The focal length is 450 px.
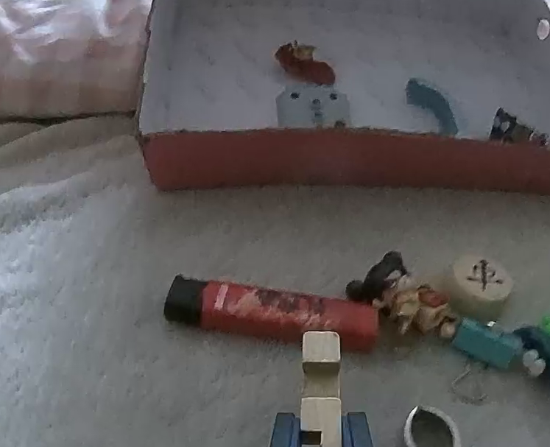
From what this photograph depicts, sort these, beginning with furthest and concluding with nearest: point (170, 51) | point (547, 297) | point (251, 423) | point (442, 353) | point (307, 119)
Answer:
point (170, 51) → point (307, 119) → point (547, 297) → point (442, 353) → point (251, 423)

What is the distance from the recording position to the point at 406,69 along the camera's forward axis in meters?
0.30

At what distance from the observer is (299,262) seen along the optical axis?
0.664 ft

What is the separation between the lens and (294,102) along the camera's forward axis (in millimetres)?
267

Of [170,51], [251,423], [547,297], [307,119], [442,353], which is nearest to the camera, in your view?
[251,423]

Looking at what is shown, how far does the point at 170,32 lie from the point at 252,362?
0.747 ft

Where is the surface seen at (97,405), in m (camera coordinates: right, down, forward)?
(-0.066, 0.063, 0.145)

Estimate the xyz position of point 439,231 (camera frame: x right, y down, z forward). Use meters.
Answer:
(0.085, 0.002, 0.225)

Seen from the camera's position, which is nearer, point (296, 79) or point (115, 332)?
point (115, 332)

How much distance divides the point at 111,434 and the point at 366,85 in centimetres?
25.1

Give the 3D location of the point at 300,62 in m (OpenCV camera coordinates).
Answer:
(0.014, -0.103, 0.275)

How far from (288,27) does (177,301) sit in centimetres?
22.7

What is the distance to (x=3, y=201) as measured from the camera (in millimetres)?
228

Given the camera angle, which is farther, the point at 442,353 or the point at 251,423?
the point at 442,353

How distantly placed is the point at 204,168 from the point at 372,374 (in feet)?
0.43

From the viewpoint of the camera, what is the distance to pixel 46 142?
0.912 feet

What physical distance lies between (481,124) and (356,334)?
197 millimetres

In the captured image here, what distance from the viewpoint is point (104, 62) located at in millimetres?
282

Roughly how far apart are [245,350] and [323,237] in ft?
0.24

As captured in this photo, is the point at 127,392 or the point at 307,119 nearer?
the point at 127,392

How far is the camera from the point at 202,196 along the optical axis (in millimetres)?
237

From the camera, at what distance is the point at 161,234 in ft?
0.70

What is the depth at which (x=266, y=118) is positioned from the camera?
26.6 centimetres
